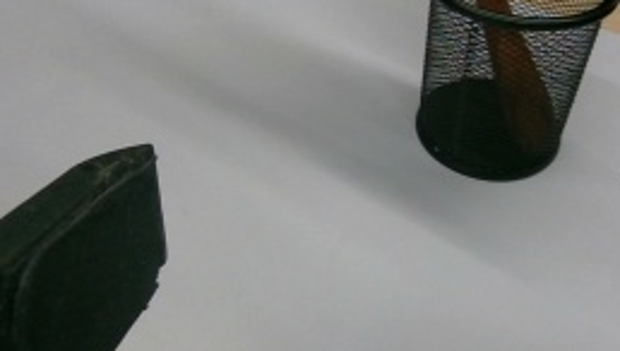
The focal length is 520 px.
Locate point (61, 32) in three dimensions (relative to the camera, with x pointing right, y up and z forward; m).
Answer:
(-0.178, 0.104, 0.389)

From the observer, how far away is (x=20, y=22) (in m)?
0.400

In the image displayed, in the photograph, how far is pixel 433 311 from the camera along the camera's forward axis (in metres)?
0.223

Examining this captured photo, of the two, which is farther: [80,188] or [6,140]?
[6,140]

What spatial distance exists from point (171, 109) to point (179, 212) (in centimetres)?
8.1

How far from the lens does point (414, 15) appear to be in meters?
0.382

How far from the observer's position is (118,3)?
1.355ft

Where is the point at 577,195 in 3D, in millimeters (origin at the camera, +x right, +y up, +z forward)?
(138, -11, 257)

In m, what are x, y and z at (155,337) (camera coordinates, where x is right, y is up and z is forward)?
(-0.062, -0.065, 0.227)

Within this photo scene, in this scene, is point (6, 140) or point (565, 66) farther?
point (6, 140)

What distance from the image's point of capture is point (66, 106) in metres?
0.332

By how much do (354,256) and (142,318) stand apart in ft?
0.305

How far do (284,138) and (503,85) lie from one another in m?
0.128

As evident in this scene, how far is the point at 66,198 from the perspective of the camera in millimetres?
70

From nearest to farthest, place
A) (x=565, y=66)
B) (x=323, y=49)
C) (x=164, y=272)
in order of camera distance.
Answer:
(x=565, y=66) → (x=164, y=272) → (x=323, y=49)

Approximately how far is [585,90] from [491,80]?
12.8 cm

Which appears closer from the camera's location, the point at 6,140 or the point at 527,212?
the point at 527,212

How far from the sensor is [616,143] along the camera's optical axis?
0.917 feet

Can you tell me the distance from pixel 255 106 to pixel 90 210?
10.12 inches

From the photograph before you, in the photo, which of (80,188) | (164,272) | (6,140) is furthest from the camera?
(6,140)

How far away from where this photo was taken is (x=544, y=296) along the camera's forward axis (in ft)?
0.730

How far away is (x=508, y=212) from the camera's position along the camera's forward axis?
25.4 cm

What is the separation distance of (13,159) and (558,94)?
288mm
